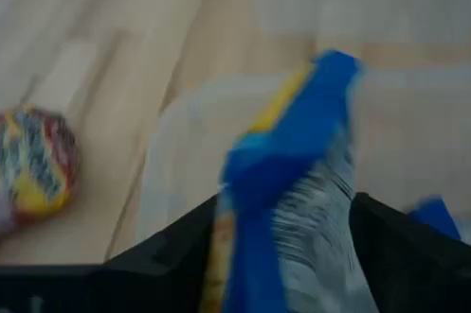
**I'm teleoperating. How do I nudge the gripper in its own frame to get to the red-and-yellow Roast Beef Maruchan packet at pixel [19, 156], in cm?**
19.6 left, 2.4 down, 11.8 forward

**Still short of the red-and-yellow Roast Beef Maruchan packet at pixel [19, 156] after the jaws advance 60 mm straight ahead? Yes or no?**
yes

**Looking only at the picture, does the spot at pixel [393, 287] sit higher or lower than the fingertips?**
lower

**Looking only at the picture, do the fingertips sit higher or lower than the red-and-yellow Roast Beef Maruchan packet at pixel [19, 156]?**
lower

